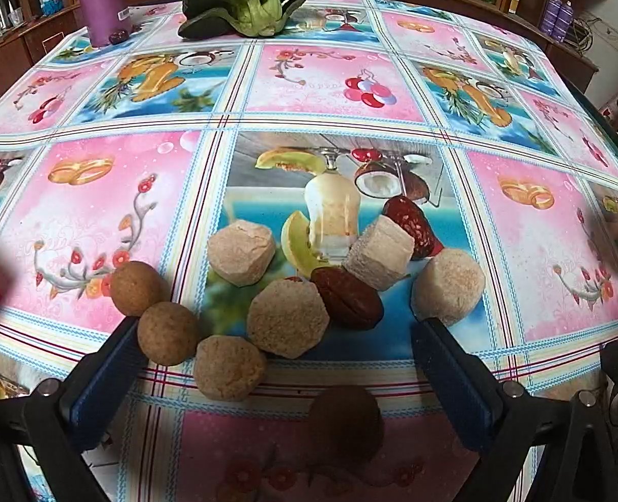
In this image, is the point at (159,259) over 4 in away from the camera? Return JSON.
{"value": true}

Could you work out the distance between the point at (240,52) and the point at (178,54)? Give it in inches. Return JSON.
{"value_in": 2.5}

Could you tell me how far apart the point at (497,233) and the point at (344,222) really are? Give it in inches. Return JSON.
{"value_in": 3.4}

